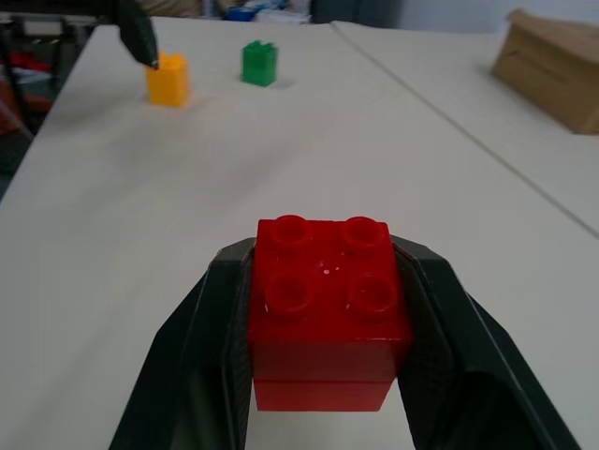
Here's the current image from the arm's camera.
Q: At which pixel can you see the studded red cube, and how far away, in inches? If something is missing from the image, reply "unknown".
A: (x=323, y=310), 2.8 inches
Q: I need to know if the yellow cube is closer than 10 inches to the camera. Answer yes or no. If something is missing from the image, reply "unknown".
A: No.
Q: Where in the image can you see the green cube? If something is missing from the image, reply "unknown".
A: (x=259, y=63)
